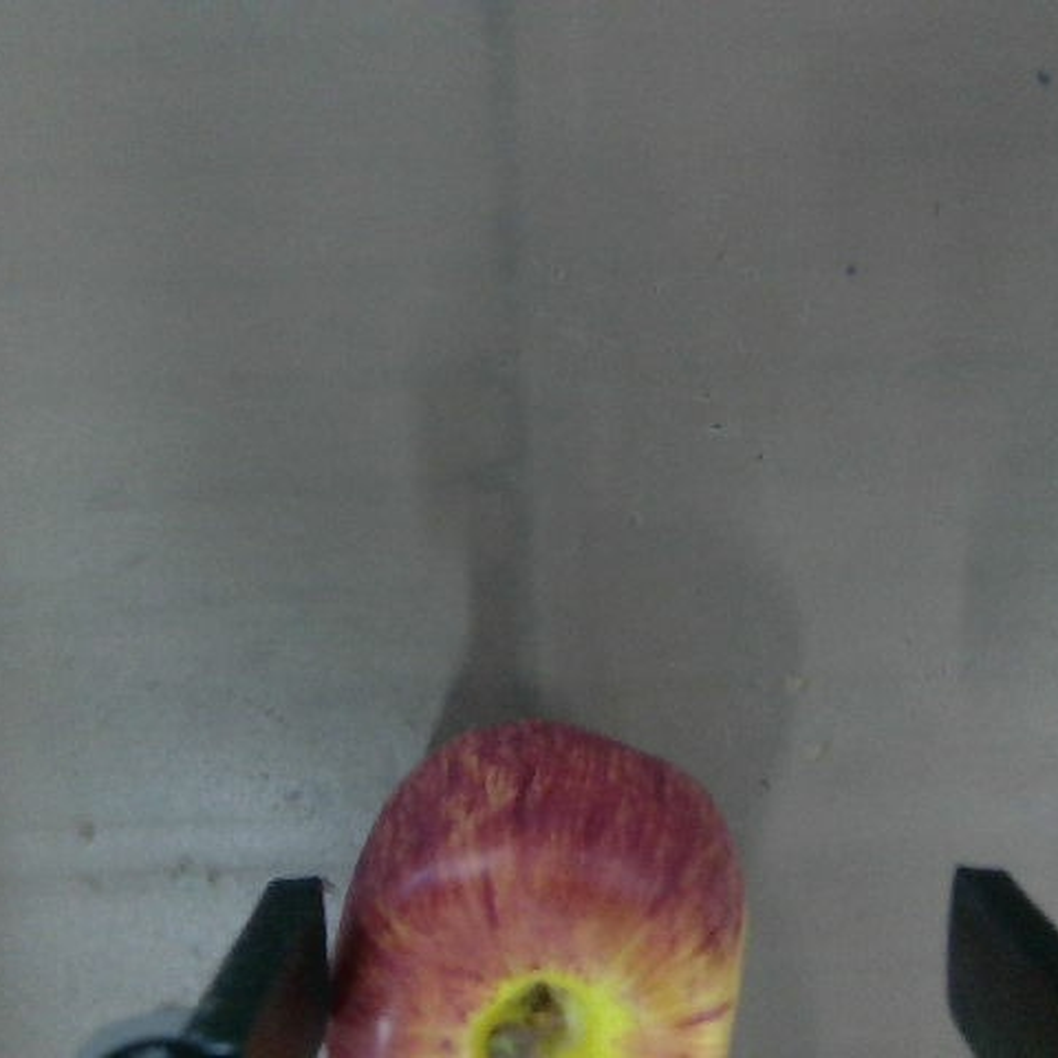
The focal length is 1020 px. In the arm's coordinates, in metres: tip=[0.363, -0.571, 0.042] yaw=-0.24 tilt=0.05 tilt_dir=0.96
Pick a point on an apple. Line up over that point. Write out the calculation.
Apple: at (541, 882)
Where the gripper would land: (631, 900)
Offset right in the image ≈ -0.013 m
Offset up in the image ≈ 0.012 m
Image right, in the arm's axes = (cos(yaw), sin(yaw)) = (cos(-0.24), sin(-0.24)) = (0.971, -0.238)
Image up, in the arm's axes = (-sin(yaw), cos(yaw)) = (0.238, 0.971)
Move = offset right * image right + offset up * image up = -0.013 * (0.971, -0.238) + 0.012 * (0.238, 0.971) = (-0.010, 0.015) m
New position = tip + move = (0.363, -0.571) + (-0.010, 0.015) = (0.353, -0.556) m
Length of the move = sqrt((-0.010)^2 + 0.015^2) = 0.018 m
Already lined up (within 0.02 m)? 0.018 < 0.02, so yes
